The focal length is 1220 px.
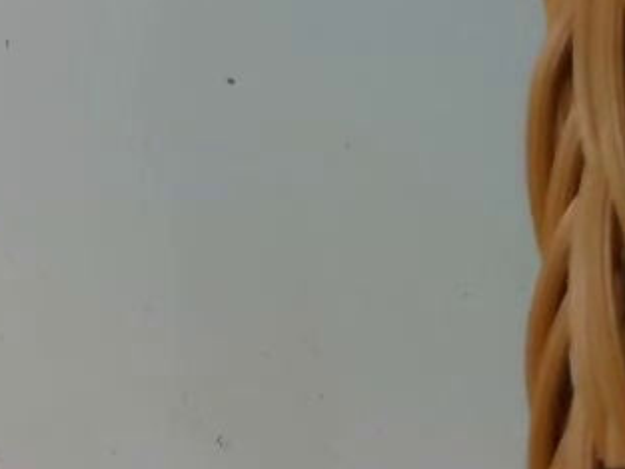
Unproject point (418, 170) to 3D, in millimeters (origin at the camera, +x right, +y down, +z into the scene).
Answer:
(25, -15, 293)

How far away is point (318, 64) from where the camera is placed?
0.947ft

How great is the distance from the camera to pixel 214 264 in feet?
0.902

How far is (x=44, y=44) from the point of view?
26.9cm

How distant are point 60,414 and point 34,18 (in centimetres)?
8.7

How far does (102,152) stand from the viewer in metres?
0.270

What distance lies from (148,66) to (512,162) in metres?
0.092

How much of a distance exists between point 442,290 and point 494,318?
0.015 meters

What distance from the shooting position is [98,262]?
0.267 metres

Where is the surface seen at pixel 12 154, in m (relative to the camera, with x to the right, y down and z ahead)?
(-0.065, -0.017, 0.264)

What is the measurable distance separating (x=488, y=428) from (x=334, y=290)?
4.9 centimetres

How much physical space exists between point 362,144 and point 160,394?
0.247ft

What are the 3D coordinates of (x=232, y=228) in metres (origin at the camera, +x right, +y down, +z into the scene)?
(-0.018, -0.001, 0.277)

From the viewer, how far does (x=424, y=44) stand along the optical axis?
297 mm

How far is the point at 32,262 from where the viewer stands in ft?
0.862

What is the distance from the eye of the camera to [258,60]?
284 mm

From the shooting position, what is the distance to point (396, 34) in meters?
0.296

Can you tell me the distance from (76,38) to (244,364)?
82mm
